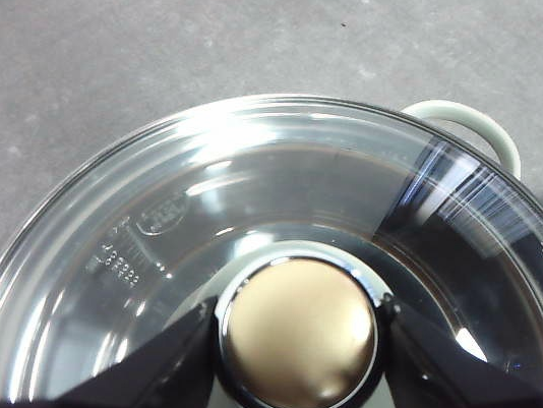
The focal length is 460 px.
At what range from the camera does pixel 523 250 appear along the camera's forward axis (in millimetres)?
191

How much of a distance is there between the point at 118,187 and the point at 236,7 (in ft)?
0.968

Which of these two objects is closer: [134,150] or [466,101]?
[134,150]

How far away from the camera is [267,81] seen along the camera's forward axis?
1.312 ft

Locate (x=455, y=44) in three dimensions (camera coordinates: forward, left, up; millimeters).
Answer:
(414, -166, 144)

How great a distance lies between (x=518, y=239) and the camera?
0.630ft

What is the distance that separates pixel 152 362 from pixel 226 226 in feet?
0.439

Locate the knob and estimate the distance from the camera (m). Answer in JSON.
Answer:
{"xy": [298, 334], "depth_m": 0.107}

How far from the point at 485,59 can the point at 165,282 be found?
34.6 cm

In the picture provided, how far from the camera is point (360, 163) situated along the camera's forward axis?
216 mm

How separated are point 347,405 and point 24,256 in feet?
0.473

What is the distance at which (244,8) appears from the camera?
1.439ft

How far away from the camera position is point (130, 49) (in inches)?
16.47

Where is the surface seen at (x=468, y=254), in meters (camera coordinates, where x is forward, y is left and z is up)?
(0.205, -0.089, -0.023)

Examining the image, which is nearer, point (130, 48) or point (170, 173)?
point (170, 173)

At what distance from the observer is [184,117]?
212 mm

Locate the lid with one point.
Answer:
(272, 236)

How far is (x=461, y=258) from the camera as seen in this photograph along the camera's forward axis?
20.7 cm

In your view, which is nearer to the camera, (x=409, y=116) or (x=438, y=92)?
(x=409, y=116)
